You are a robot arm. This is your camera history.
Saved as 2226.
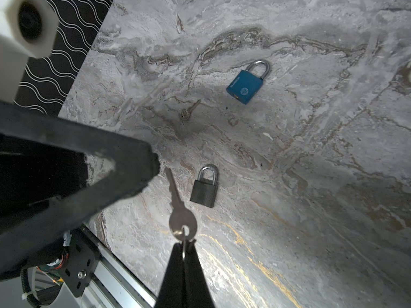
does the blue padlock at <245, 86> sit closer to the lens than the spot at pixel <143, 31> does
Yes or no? yes
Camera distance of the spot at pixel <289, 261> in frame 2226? 20.5 centimeters
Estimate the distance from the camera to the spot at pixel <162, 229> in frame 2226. 26.1 centimeters
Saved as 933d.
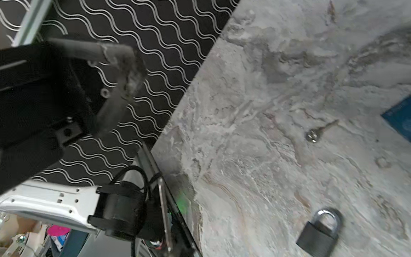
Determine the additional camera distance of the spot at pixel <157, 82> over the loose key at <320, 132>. 34.4 centimeters
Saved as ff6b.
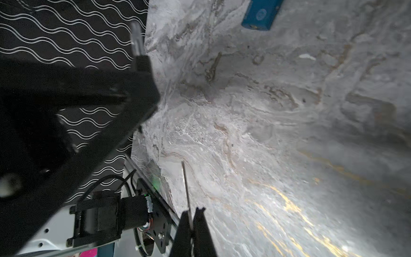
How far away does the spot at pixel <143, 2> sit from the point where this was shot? 58.1 centimeters
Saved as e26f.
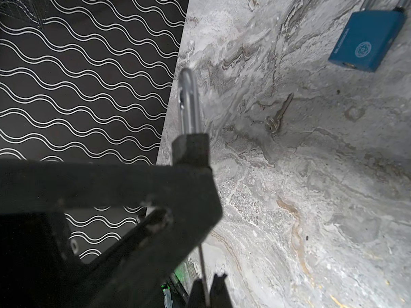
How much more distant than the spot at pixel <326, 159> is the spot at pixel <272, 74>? 7.8 centimeters
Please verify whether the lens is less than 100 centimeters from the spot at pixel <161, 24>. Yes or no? yes
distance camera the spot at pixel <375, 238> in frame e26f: 14.4 centimeters
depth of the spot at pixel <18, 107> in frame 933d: 12.5 centimeters
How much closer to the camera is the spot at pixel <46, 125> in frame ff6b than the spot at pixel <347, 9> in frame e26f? 10.7 centimeters
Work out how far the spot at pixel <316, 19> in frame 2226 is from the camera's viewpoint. 26.3 centimeters
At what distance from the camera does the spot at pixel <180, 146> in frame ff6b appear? 30.1 centimeters
